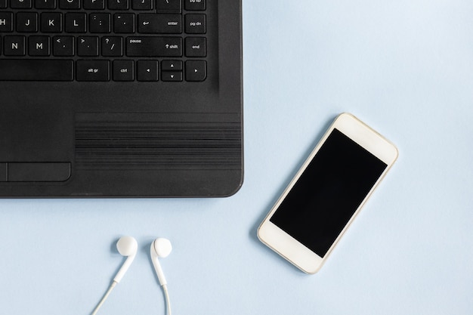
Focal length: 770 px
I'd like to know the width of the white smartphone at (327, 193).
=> The real width of the white smartphone at (327, 193) is roughly 5.8 centimeters.
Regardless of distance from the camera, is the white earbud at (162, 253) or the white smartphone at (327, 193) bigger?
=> Of the white earbud at (162, 253) and the white smartphone at (327, 193), the object with the longer maximum extent is the white smartphone.
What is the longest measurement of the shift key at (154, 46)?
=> The true length of the shift key at (154, 46), not its pixel size, is 4.3 centimeters.
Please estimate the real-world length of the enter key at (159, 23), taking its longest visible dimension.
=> In real life, the enter key at (159, 23) is about 3.3 centimeters long.
